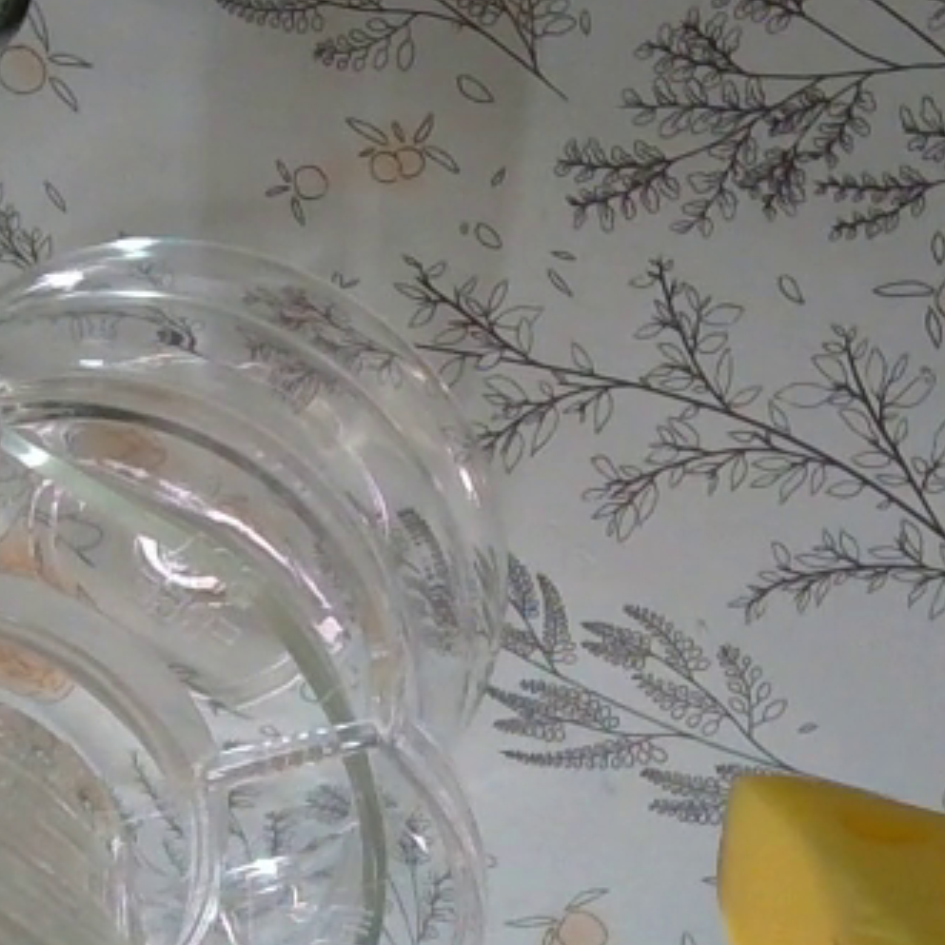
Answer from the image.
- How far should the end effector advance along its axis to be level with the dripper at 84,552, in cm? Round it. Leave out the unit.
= 10
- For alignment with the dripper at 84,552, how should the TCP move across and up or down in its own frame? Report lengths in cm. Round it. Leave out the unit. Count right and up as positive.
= [-5, -4]
